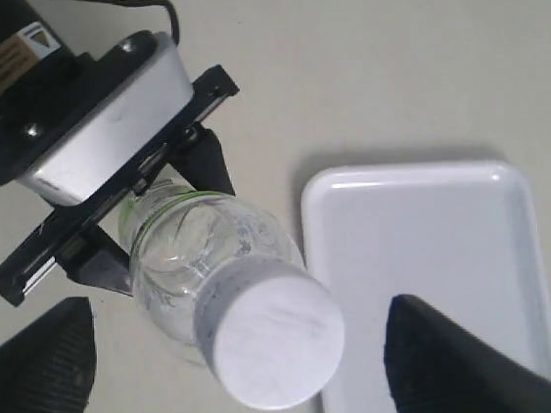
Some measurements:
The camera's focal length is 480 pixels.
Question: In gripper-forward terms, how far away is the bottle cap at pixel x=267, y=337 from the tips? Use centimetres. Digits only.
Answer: 0.5

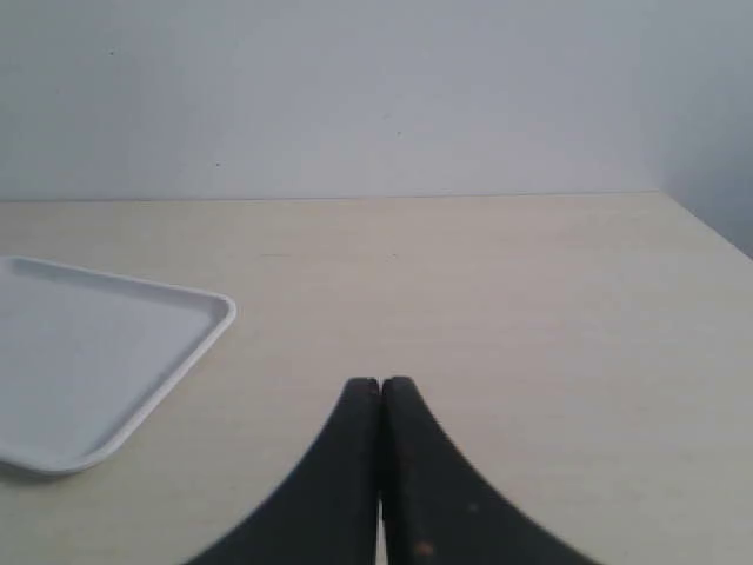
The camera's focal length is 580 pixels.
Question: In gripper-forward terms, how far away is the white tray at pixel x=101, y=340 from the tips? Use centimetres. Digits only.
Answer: 29.8

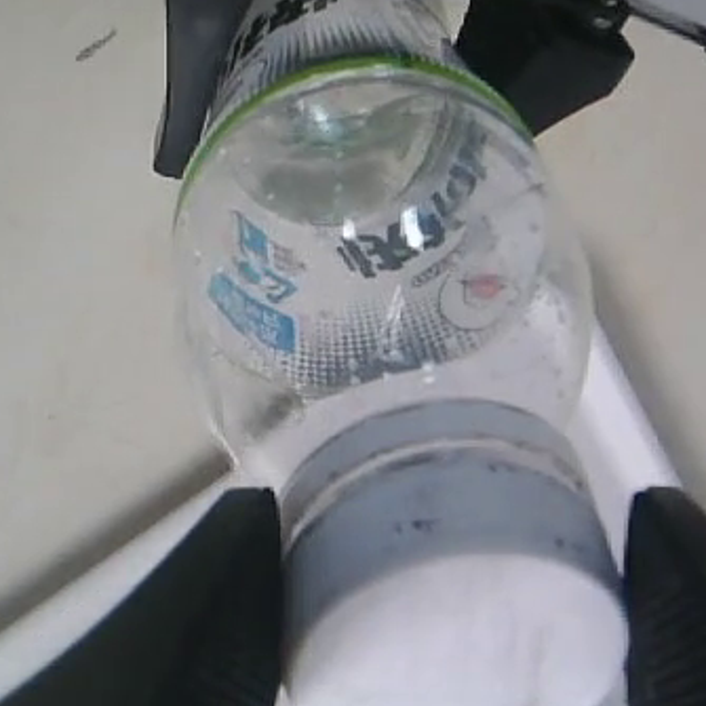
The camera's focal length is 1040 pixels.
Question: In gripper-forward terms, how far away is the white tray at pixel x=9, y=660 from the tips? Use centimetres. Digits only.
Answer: 17.0

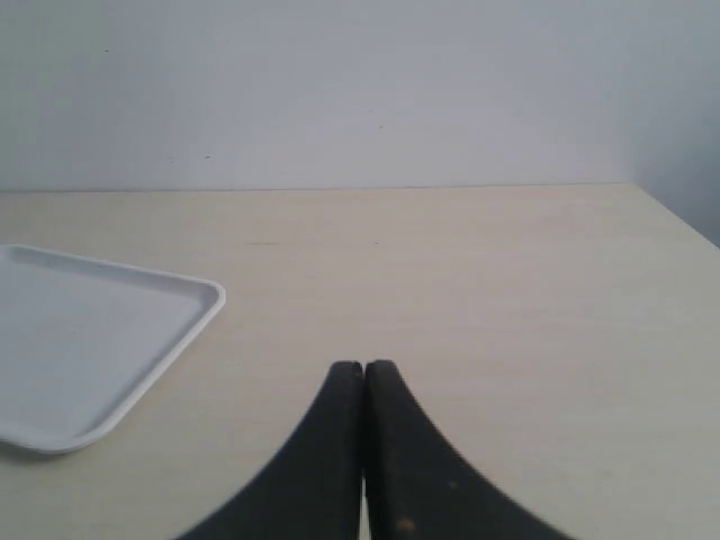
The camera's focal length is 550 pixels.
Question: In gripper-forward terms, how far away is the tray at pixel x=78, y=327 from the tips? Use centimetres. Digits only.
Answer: 29.4

